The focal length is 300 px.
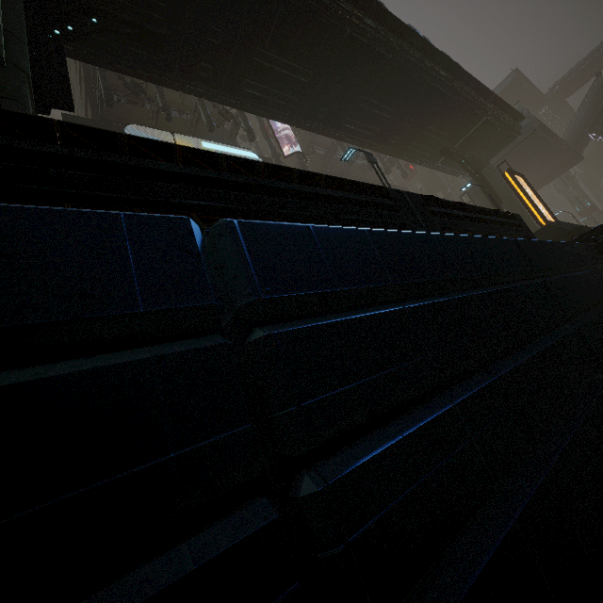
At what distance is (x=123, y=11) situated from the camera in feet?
29.8

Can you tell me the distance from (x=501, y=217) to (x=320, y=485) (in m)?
9.52

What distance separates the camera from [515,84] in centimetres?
4400

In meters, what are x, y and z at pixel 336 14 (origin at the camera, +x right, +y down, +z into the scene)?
(1.35, -10.94, 11.50)

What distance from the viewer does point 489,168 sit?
21891mm

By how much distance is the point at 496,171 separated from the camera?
21719 millimetres

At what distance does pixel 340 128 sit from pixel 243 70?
6.31 meters

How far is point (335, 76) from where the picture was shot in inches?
542

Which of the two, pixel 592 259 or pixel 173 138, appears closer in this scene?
pixel 592 259

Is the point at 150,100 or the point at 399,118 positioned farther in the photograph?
the point at 399,118

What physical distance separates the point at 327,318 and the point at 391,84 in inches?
687

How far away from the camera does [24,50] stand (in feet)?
19.1

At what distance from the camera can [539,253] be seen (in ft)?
20.6

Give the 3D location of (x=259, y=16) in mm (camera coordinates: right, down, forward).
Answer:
(-1488, -10118, 10703)

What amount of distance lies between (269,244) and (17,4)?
8894mm

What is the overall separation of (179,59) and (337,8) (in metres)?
6.32

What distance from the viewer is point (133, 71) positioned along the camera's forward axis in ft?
37.6

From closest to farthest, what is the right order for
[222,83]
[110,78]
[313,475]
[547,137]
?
[313,475] < [222,83] < [110,78] < [547,137]

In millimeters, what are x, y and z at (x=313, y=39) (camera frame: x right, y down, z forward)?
(468, -10437, 11992)

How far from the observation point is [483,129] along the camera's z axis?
2120 centimetres

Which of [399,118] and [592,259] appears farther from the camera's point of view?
[399,118]

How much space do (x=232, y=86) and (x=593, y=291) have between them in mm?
14140

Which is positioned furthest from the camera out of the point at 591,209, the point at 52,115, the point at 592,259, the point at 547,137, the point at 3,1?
the point at 52,115
